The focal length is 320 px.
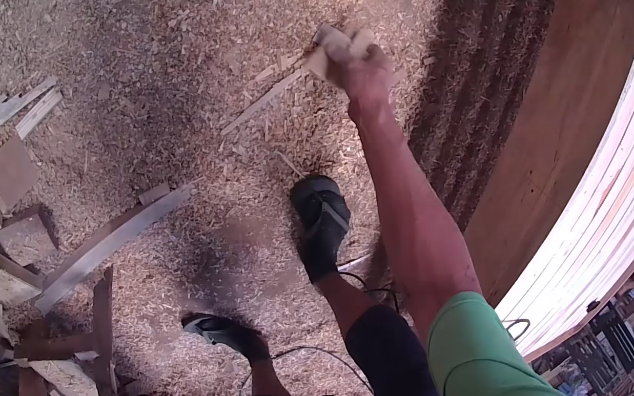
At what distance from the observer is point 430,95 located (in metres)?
0.608

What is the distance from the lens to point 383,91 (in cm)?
38.9

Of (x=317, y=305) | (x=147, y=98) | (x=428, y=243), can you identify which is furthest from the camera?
(x=317, y=305)

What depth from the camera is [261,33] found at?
440mm

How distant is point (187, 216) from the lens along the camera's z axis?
0.605m

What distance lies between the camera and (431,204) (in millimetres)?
337

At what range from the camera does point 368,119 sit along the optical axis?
1.270ft

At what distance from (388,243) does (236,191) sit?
14.33 inches

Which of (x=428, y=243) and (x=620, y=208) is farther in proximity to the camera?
(x=620, y=208)

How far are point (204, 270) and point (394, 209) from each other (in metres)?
0.540

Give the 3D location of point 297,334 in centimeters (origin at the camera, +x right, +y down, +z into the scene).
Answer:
(-7.9, 46.8, 101.7)

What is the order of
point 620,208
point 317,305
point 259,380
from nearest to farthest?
point 620,208, point 259,380, point 317,305

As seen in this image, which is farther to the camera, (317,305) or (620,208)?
(317,305)

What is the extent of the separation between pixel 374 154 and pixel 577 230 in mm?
443

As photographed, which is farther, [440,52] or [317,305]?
[317,305]

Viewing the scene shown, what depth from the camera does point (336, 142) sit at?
63.1cm

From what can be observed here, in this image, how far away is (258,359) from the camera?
822 millimetres

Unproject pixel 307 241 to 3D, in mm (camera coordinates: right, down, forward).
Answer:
(-23, 99, 718)

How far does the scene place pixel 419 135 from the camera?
2.183ft

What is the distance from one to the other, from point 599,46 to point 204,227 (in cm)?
75.5

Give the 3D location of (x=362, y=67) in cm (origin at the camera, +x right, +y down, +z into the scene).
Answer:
(5.8, -17.8, 40.0)

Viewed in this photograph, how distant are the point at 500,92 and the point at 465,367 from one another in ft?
2.213

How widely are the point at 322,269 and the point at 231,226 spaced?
22.8cm
